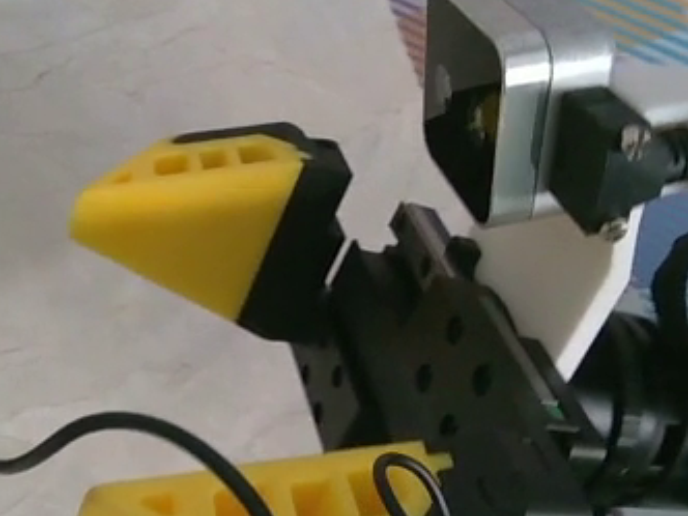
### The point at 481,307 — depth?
It's about 185 mm away.

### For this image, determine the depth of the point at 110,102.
The camera is 382 mm from the point at 110,102.

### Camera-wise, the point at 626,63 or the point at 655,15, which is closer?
That's the point at 626,63.

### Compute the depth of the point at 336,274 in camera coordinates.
Around 249 mm.

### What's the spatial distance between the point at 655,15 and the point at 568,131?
Around 472 mm, point to point.

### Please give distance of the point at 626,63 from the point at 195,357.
Roughly 274 mm.

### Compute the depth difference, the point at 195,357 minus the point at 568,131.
Estimated 234 mm.

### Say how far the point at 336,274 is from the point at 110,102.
roughly 188 mm

